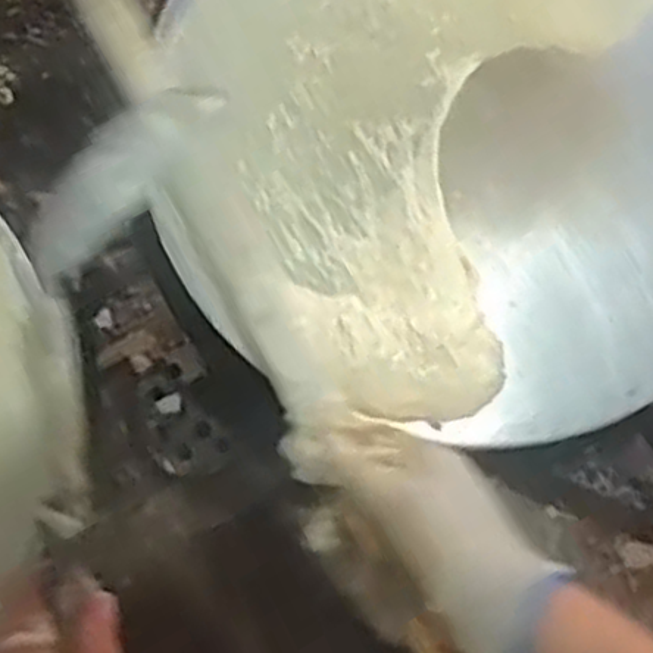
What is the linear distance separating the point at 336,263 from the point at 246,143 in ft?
0.30

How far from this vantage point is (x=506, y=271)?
0.61m

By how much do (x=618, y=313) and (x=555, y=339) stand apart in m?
0.04

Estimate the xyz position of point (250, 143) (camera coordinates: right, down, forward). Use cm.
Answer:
(-4.5, -11.0, 61.9)

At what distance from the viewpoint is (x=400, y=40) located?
0.63 meters

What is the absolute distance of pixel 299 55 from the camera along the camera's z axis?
629 mm

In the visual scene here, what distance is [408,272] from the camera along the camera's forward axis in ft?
1.98

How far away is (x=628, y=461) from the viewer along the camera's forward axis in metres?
1.20

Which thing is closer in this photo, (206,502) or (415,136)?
(415,136)

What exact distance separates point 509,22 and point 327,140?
13.8 cm

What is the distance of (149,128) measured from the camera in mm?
325

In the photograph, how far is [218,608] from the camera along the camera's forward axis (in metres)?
1.34

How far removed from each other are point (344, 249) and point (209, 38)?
0.16 meters

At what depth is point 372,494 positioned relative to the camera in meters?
0.53

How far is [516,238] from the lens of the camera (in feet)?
2.02

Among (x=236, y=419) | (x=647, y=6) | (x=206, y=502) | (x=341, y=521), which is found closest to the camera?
(x=341, y=521)

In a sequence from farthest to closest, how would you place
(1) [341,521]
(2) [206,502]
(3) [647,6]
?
(2) [206,502]
(3) [647,6]
(1) [341,521]

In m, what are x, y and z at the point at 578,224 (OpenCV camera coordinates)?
(0.149, -0.061, 0.622)

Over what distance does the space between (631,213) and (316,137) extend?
193mm

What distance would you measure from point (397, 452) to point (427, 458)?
0.051 feet

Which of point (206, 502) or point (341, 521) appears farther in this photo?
point (206, 502)

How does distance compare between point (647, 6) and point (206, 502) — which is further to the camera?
point (206, 502)

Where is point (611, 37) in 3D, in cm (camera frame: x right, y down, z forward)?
(17.8, -18.0, 64.2)
